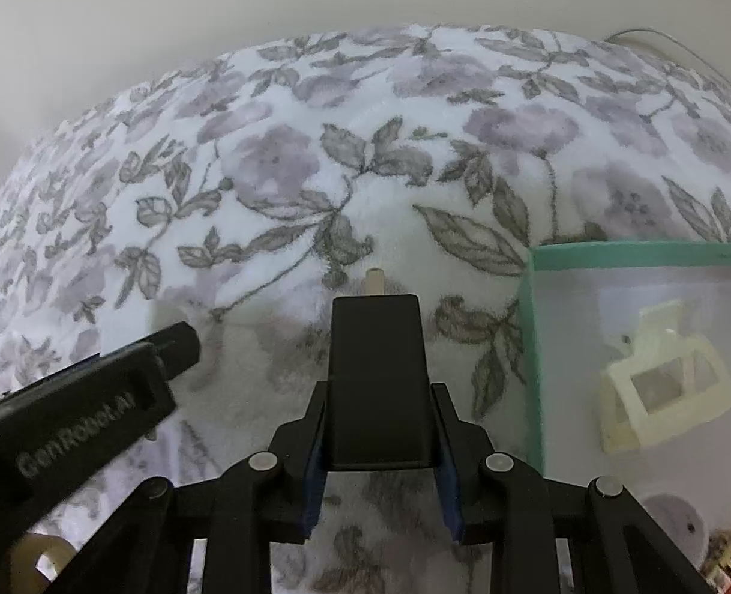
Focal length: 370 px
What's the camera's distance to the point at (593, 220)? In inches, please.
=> 5.9 in
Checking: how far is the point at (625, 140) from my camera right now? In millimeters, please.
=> 166 mm
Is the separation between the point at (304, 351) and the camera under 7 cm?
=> no
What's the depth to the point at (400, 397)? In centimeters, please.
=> 9.1 cm
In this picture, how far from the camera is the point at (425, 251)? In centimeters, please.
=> 16.1 cm
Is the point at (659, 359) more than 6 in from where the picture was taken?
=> no
